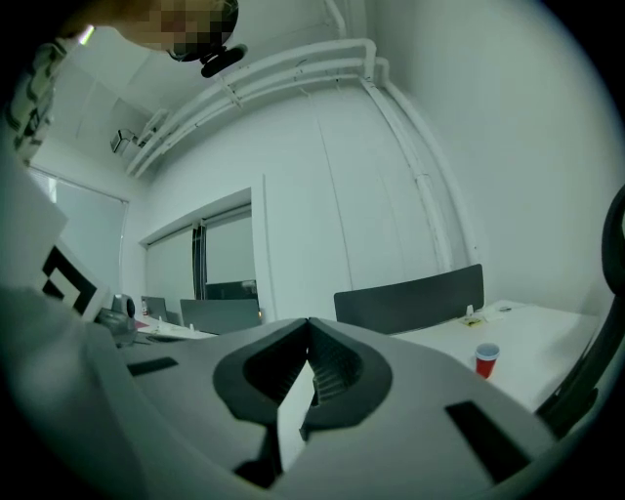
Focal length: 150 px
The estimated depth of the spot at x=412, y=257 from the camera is 72cm.
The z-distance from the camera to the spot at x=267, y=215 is 94cm.
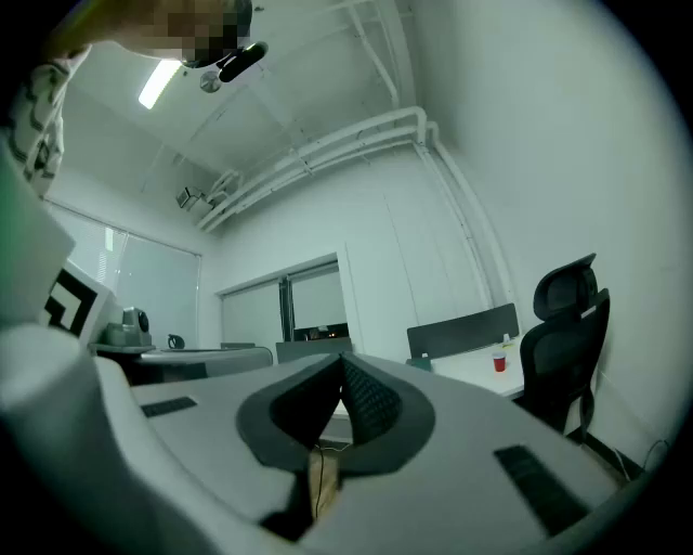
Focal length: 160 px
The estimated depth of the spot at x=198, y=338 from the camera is 180cm.
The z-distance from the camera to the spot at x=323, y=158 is 154cm.
